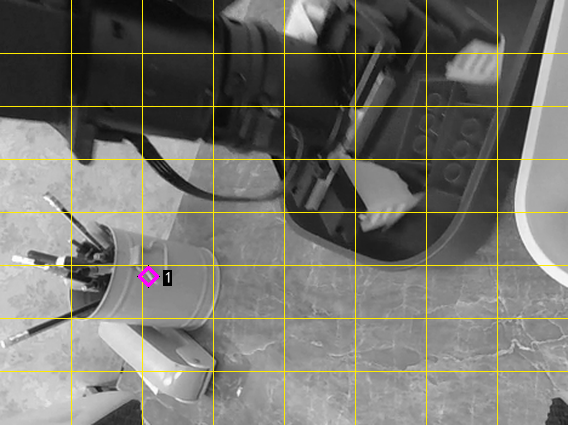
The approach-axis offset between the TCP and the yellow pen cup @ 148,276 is 304mm.
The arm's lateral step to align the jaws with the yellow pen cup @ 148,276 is 177mm to the left.
